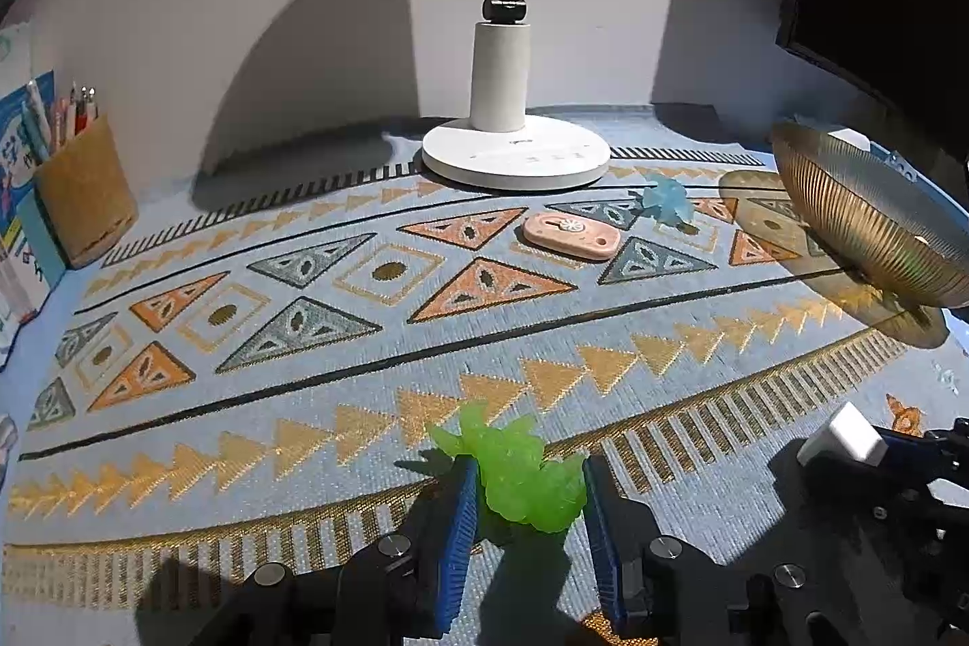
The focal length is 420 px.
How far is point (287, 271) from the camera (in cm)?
21.1
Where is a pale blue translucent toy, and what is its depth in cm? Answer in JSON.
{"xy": [665, 199], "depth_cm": 26.2}
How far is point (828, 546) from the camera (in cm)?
12.4
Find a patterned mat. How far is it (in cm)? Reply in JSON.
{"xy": [273, 341], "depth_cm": 17.5}
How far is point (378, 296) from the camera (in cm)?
20.0
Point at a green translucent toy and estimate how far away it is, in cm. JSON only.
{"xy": [526, 474], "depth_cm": 11.8}
